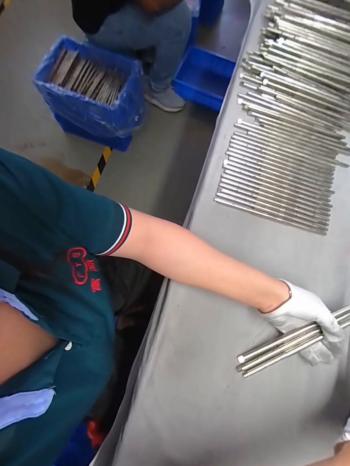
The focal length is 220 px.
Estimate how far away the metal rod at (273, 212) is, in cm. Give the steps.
Opposite edges: (213, 199), (330, 209)
Real span ≈ 22.0 cm
Span in the image = √((330 - 213)² + (209 - 199)²) = 117 px
Distance = focal length · real span / span in the image = 220 · 22.0 / 117 = 41.4 cm
